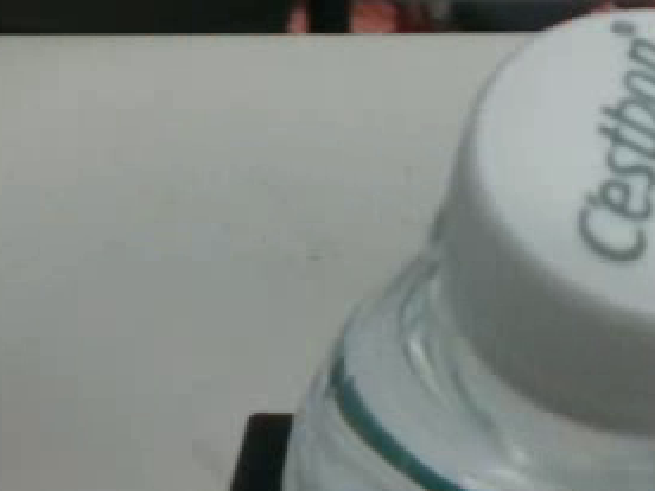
Question: What is the depth value of point (169, 390)?
a: 129.4 cm
b: 206.2 cm
c: 81.1 cm
d: 50.9 cm
Answer: d

Question: Find the depth of point (174, 375).
a: 225.5 cm
b: 472.6 cm
c: 51.3 cm
d: 107.6 cm
Answer: c

Question: Is point (67, 292) nearer to the camera than point (77, 60), or the other way round?
a: point (77, 60)
b: point (67, 292)
Answer: b

Question: Checking: how far is point (271, 148) from my camera right now?
a: 33.1 cm
b: 58.5 cm
Answer: b

Question: Can you tell how far point (131, 247) is from the camera?
a: 484.5 cm
b: 234.8 cm
c: 113.8 cm
d: 55.1 cm
Answer: d

